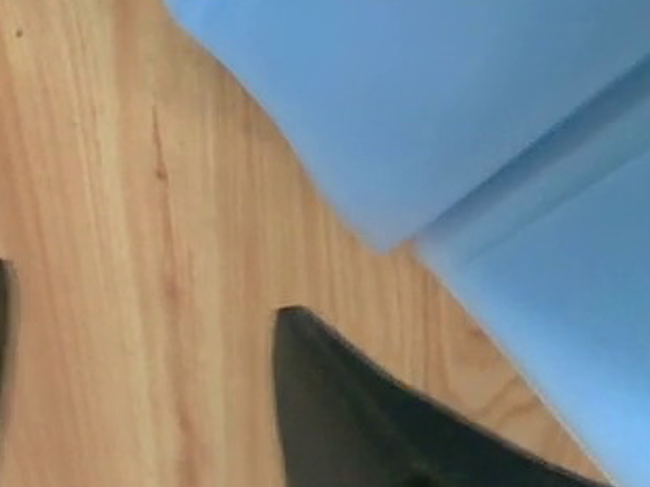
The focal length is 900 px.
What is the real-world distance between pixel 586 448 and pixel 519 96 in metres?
0.073

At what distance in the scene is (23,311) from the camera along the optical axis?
289mm

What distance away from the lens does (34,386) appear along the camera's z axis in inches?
12.34

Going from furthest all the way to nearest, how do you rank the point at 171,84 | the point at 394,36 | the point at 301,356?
the point at 171,84
the point at 394,36
the point at 301,356

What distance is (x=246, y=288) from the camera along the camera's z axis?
0.223 meters

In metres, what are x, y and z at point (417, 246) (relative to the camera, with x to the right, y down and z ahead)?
(0.016, 0.000, 0.171)

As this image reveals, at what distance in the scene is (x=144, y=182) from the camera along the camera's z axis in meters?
0.220

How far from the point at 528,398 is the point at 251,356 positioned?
0.237ft

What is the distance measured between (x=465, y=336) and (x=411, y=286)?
15mm

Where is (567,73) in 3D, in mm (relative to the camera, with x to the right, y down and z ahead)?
(34, -25, 139)

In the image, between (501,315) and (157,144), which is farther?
(157,144)

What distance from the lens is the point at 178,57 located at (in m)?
0.191

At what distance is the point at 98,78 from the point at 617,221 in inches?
4.67

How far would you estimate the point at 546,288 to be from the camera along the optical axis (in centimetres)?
16.3

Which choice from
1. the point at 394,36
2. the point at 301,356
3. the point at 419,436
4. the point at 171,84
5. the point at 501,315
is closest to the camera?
the point at 419,436

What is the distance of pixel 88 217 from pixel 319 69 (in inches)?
4.16

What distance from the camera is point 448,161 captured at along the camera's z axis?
15.7cm

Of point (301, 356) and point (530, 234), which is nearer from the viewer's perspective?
point (301, 356)

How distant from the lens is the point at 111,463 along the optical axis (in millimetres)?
315

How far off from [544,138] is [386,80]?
2.6 centimetres

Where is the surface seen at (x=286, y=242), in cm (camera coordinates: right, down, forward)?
(-1.0, 0.0, 20.7)

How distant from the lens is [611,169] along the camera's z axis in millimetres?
145

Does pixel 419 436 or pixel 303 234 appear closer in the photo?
pixel 419 436
